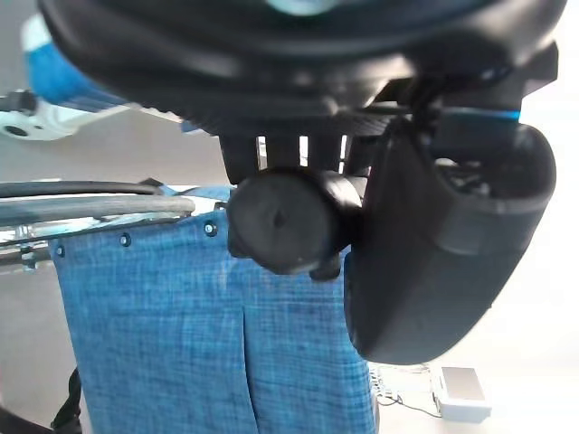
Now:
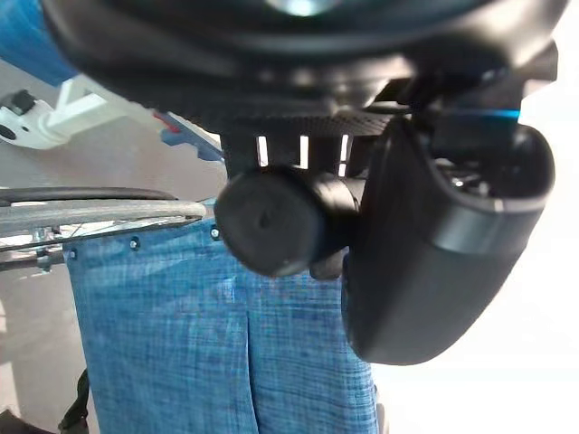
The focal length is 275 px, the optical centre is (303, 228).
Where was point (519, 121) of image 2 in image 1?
on the gripper
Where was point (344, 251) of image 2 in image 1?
on the gripper
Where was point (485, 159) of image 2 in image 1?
on the gripper
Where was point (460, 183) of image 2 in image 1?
on the gripper
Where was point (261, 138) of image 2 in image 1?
on the gripper
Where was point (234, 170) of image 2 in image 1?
on the gripper
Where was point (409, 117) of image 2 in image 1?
on the gripper
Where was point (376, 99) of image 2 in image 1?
on the gripper
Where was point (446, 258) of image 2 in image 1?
on the gripper
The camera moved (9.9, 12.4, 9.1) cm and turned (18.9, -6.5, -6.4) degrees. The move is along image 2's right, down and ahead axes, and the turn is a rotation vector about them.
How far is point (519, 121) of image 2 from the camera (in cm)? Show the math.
Match in image 1: it moves with the camera, so can't triangulate
Depth by eye ≈ 5.8 cm
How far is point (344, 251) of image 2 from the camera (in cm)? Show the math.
Match in image 1: it moves with the camera, so can't triangulate
Depth by eye ≈ 9.4 cm
